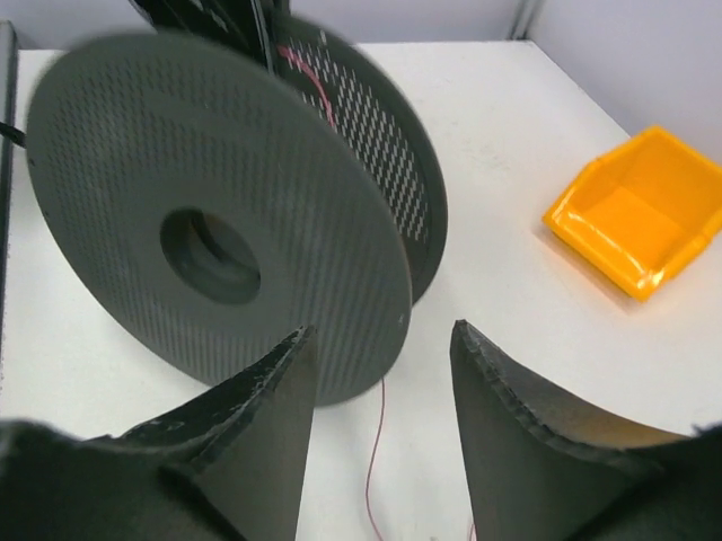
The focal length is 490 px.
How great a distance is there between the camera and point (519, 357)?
388 mm

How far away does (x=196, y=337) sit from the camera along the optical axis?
0.279 m

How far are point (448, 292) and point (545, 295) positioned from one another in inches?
3.63

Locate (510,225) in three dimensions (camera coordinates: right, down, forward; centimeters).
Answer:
(15.1, -4.5, 48.4)

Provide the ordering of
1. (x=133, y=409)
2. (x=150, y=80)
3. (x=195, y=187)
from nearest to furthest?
1. (x=150, y=80)
2. (x=195, y=187)
3. (x=133, y=409)

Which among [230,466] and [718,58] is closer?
[230,466]

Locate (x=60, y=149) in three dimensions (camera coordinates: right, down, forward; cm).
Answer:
(-13.6, -5.5, 22.9)

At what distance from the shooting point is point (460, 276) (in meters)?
0.433

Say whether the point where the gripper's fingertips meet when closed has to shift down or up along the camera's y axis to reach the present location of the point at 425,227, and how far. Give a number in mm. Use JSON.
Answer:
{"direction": "up", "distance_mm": 42}

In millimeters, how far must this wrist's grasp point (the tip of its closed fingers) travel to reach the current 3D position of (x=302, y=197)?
74

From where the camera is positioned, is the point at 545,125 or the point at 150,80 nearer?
the point at 150,80

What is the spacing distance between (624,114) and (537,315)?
0.400m

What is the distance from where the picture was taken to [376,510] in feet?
1.001

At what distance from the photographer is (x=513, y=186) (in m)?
0.525

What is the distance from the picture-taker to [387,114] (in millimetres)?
227

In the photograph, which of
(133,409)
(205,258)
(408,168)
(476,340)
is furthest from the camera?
(133,409)

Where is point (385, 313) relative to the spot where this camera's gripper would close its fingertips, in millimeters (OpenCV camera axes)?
(4, 0, 66)

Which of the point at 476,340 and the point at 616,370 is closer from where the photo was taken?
the point at 476,340

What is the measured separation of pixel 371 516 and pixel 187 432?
0.267m

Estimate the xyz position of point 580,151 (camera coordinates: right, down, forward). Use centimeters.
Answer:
(27.2, -14.7, 58.7)

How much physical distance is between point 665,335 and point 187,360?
0.400m

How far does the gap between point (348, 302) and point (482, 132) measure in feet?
1.417

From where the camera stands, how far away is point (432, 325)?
397mm

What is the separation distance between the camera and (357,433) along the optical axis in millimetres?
334

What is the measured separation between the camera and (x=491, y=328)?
403 millimetres

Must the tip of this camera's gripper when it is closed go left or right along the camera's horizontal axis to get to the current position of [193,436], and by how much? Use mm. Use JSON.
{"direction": "left", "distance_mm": 30}

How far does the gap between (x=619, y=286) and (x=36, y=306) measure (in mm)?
471
